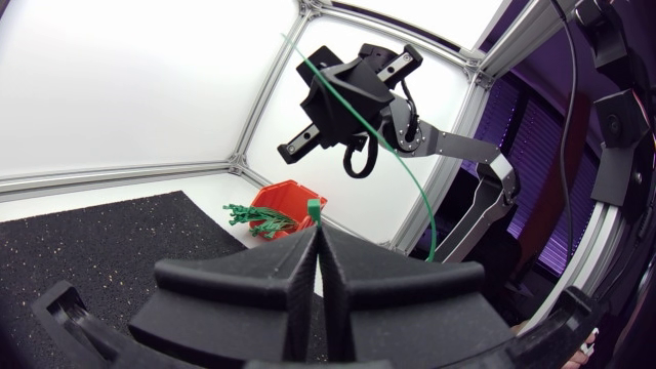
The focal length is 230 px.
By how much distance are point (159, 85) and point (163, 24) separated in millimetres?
167

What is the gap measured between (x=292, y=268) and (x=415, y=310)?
31 millimetres

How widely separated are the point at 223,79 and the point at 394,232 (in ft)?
2.598

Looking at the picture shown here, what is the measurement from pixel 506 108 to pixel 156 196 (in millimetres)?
3001

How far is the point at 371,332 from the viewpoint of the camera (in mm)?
33

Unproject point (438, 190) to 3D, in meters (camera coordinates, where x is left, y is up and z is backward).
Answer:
(-0.394, -0.076, -0.692)

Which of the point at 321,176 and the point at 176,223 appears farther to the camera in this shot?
the point at 321,176

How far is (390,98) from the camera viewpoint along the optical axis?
0.588 ft

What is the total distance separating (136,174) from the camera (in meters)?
0.488

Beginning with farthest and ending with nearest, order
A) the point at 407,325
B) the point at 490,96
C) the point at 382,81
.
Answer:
the point at 490,96 > the point at 382,81 > the point at 407,325

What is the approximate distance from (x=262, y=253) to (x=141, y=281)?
37.1cm

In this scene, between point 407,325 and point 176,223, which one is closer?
point 407,325

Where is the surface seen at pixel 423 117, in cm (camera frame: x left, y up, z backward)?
(-36.2, 17.1, -72.8)

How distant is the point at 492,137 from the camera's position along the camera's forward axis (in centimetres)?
201.9

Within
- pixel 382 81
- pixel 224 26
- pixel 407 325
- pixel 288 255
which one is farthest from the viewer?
pixel 224 26

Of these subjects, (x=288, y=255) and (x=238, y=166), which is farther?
(x=238, y=166)

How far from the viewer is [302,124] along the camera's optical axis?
0.864 meters

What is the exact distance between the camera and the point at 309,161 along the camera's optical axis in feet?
2.842

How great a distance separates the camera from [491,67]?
525mm

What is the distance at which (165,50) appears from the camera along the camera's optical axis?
43.9 centimetres

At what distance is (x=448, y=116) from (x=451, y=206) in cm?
116.6

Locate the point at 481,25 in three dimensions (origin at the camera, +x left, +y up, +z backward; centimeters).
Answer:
(-44.6, 38.9, -43.0)

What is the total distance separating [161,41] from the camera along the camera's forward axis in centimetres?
41.3
